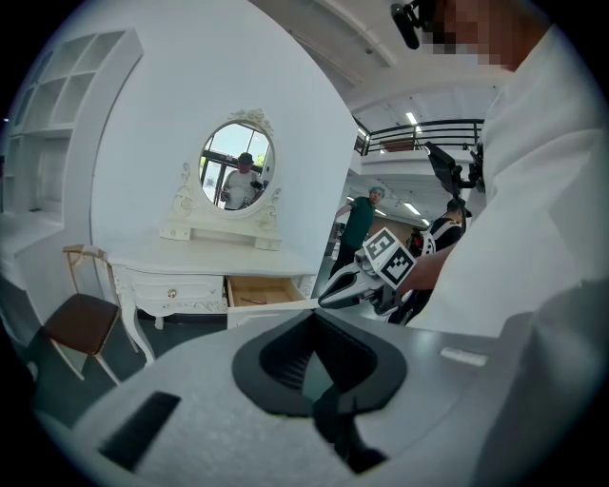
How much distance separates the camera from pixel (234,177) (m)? ~0.854 m
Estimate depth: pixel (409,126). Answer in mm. ~2481 mm
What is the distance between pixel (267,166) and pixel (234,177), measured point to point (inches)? ~9.6 in
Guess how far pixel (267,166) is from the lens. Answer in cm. ~93.6 cm
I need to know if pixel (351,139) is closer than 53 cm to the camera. No
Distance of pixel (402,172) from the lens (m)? ~2.809 m
